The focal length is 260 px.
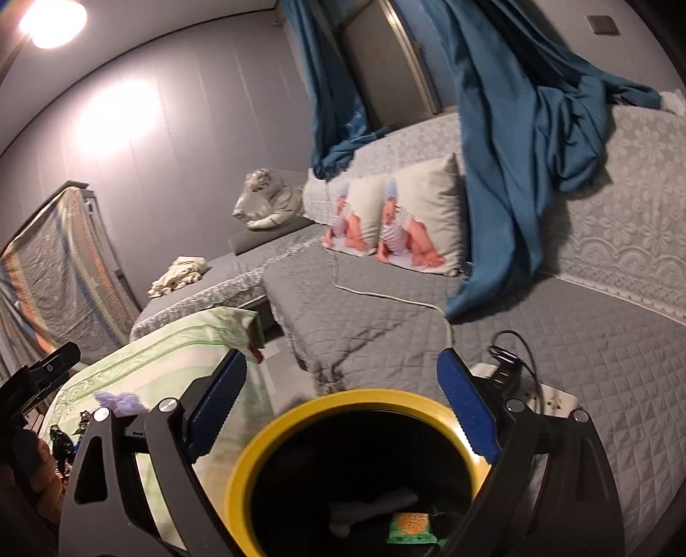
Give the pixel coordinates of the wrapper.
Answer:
[409,527]

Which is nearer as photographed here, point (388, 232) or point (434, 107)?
point (388, 232)

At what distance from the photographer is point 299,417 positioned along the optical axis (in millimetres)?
290

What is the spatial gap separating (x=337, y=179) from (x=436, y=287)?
4.031ft

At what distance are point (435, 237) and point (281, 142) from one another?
6.598ft

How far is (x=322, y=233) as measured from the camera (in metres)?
1.721

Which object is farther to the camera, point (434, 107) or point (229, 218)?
point (229, 218)

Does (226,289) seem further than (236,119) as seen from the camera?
No

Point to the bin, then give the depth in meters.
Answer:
[274,433], 0.272 meters

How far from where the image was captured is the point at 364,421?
299 mm

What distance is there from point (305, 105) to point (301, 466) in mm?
2745

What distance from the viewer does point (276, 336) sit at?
5.029ft

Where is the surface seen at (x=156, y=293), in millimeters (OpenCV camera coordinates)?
(-1387, 109, 1606)

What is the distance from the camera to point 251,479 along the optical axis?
8.58 inches

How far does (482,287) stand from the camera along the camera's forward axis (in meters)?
0.511

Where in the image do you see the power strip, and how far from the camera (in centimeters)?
[553, 396], 25.2 centimeters

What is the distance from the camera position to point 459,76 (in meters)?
0.596

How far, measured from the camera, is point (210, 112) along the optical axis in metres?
1.827

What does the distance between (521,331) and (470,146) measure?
530 millimetres

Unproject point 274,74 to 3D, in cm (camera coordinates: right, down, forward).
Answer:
(-67.7, -201.3, 195.3)
